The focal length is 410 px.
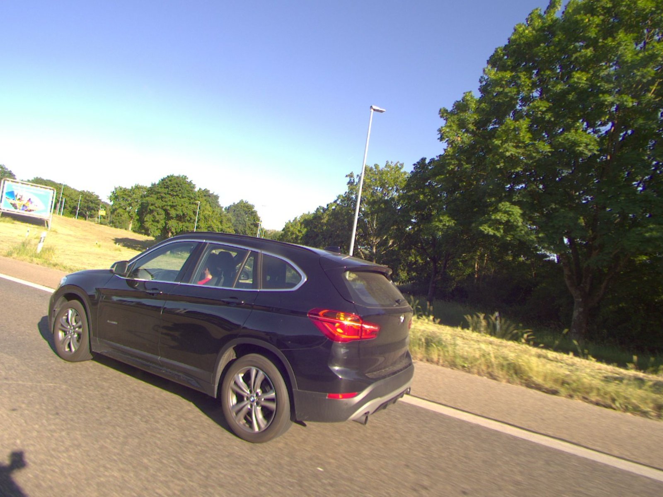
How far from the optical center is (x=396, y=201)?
3194cm

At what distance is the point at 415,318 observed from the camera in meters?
2.89

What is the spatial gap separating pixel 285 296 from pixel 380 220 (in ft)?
100

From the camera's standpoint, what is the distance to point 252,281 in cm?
356

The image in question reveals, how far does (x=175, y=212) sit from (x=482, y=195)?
58.9 m

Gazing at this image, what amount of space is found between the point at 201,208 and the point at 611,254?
6781 centimetres

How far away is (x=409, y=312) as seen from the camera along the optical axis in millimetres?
2856

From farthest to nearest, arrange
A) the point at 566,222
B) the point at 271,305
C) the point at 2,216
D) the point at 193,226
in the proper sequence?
the point at 2,216 > the point at 193,226 > the point at 566,222 > the point at 271,305

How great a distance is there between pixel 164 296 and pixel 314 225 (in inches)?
1987

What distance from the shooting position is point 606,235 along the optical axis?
1698 cm

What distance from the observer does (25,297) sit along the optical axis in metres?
7.90

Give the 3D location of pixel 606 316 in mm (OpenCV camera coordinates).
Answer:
(15246, 3631, 23072)

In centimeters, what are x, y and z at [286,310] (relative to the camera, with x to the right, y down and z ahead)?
(-35, 46, 311)

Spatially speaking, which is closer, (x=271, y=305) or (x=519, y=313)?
(x=271, y=305)

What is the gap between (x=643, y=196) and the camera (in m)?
15.9

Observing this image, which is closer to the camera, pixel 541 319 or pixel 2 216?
pixel 541 319

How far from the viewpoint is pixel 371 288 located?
2985mm

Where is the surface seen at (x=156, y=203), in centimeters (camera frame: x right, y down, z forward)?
(-2950, -723, 6803)

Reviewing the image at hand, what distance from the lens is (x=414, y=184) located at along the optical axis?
31.2 m

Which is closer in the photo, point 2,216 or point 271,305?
point 271,305

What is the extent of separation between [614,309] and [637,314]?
1.04 meters

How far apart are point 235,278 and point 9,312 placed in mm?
5270

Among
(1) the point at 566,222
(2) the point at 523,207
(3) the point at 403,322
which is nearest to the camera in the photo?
(3) the point at 403,322
